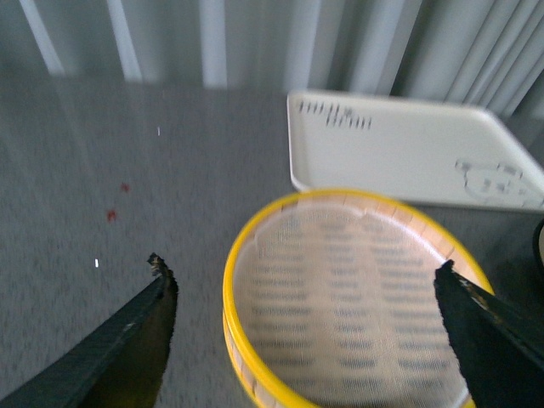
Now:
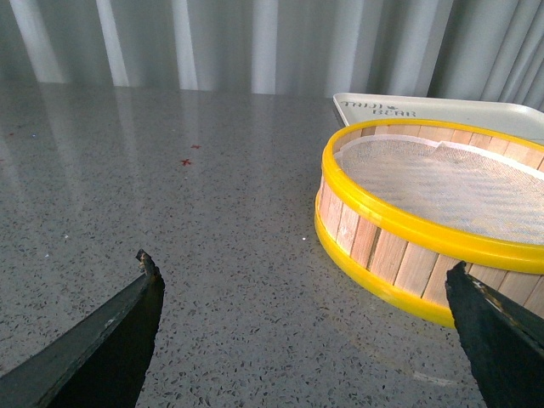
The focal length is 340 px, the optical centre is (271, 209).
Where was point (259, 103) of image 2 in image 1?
[208, 105]
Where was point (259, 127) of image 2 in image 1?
[199, 149]
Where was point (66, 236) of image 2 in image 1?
out of view
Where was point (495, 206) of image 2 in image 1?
[395, 304]
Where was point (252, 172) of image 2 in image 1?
[178, 229]
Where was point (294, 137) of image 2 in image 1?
[233, 167]
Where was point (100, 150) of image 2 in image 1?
[22, 196]
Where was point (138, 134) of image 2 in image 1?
[66, 166]
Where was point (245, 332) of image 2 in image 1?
out of view
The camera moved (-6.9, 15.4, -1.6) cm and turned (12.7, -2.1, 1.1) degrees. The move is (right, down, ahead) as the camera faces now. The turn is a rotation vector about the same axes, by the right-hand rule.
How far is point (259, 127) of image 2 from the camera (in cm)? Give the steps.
In image 1: (199, 149)
Lens distortion: small
With the camera's turn undone = (199, 149) rotated by (-12.7, 2.1, -1.1) degrees = (212, 226)
Shift in y = 226 - 127 = 99 px
Pixels from centre = 226 - 209 = 17 px
Depth = (focal length × move down - pixels from centre × move ahead) / shift = (340 × 15.4 - 17 × (-1.6)) / 99 = (5236 - (-27.2)) / 99 = 5263.2 / 99 = 53.2 cm
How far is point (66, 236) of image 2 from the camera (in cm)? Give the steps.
In image 1: out of view, so can't triangulate
Depth ≈ 27.8 cm
